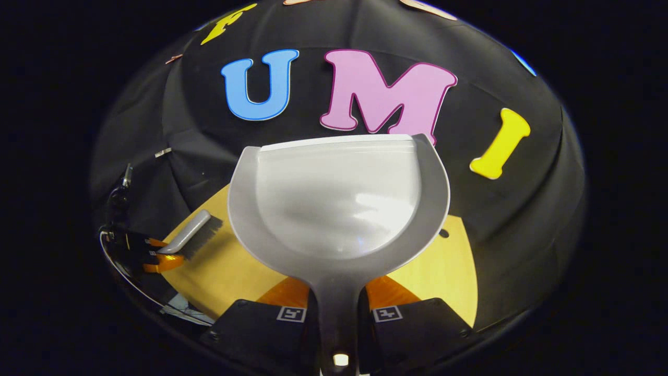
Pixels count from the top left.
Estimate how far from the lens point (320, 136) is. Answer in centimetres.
About 49.9 cm.
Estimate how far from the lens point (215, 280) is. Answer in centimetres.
About 32.4 cm.
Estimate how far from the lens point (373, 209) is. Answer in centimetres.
About 15.8 cm.
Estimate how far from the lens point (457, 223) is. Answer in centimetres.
About 59.3 cm.
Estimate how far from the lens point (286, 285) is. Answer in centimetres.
About 10.1 cm.
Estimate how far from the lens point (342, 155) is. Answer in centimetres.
About 17.5 cm.
